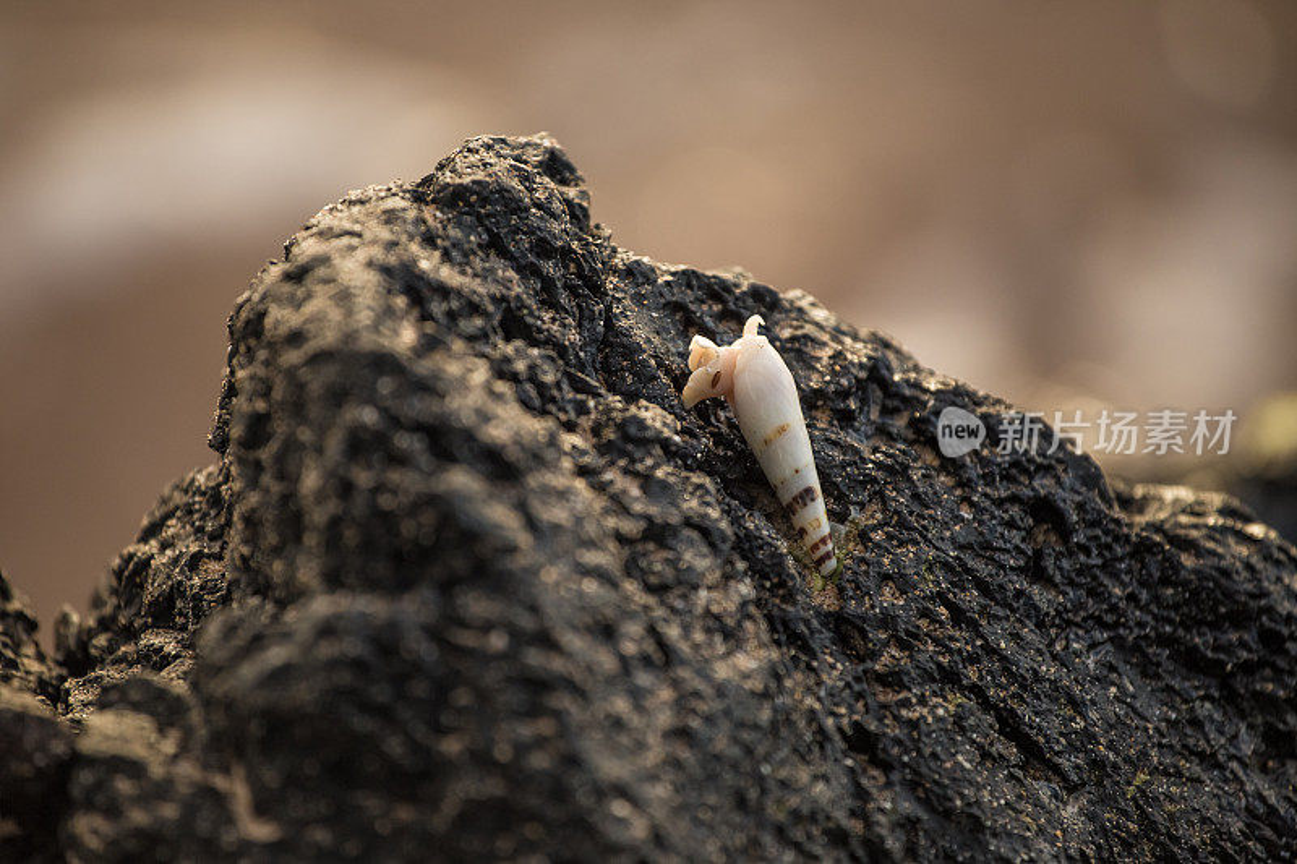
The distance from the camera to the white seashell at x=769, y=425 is five inches.
